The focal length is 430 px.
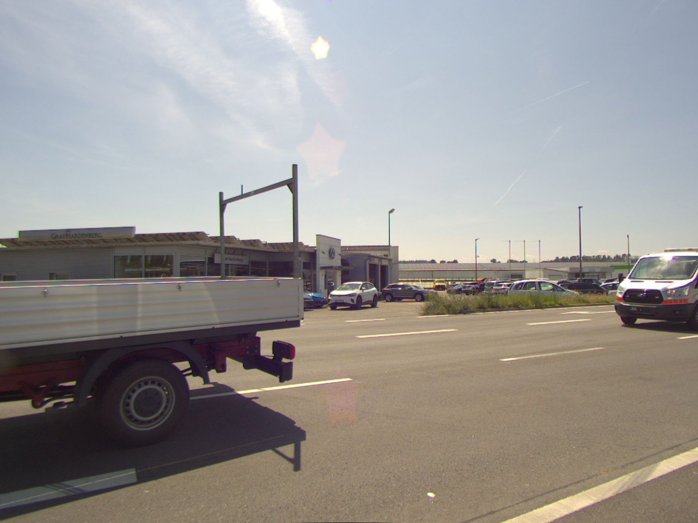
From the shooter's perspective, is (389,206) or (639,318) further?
(389,206)

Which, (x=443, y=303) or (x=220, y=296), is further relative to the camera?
(x=443, y=303)

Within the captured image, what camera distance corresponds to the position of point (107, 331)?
338 cm

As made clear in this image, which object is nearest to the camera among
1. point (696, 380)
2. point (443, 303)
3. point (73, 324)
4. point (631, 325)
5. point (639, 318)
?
point (73, 324)

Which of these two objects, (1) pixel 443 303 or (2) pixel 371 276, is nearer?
(1) pixel 443 303

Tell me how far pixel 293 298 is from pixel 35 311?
214 centimetres

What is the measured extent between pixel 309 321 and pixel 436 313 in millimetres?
11038

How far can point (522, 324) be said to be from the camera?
39.7 feet

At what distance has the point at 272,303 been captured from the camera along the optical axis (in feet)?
14.0

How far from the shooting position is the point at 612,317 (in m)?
13.8

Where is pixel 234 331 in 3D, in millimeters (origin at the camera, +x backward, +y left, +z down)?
(-4059, 1088, 642)

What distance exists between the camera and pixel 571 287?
2137 centimetres

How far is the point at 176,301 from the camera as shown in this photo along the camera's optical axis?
3.72m

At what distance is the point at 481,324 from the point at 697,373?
19.5 ft

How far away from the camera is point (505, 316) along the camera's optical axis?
1401 centimetres

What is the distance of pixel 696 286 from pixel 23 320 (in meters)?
15.0

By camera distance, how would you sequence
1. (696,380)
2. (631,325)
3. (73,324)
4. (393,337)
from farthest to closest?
(631,325) > (393,337) > (696,380) > (73,324)

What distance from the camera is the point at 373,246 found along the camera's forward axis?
234ft

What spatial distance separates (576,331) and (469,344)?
3887 millimetres

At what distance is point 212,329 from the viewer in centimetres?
392

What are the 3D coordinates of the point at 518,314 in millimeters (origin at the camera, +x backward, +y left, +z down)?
(-14744, -5806, 1761)

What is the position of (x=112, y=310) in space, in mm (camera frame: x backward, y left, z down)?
(-3389, 1873, 369)

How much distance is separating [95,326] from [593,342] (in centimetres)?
901
